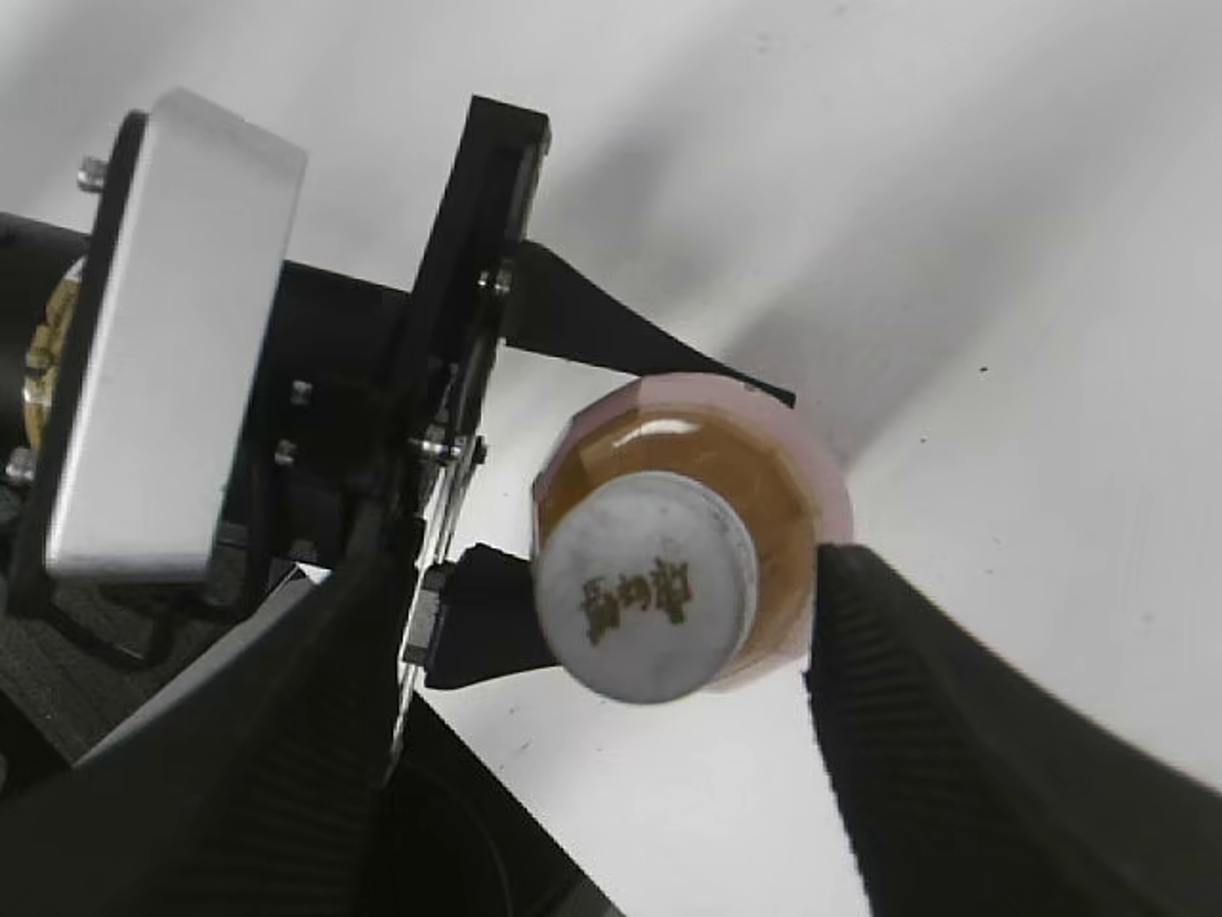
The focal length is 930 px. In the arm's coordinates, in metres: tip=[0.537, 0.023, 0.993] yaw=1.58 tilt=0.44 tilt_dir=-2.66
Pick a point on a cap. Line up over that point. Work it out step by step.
Cap: at (646, 589)
Spot straight below the gripper: (618, 604)
Error right in the image: about 0.004 m
Error up in the image: about 0.002 m
Image right, in the arm's axes = (cos(yaw), sin(yaw)) = (cos(1.58), sin(1.58)) = (-0.009, 1.000)
Image up, in the arm's axes = (-sin(yaw), cos(yaw)) = (-1.000, -0.009)
Move = error right * image right + error up * image up = 0.004 * (-0.009, 1.000) + 0.002 * (-1.000, -0.009) = (-0.002, 0.004) m
Target = tip + move = (0.537, 0.023) + (-0.002, 0.004) = (0.535, 0.027) m
Length of the move = sqrt((-0.002)^2 + 0.004^2) = 0.004 m
Already lined up (within 0.02 m)? 0.004 < 0.02, so yes
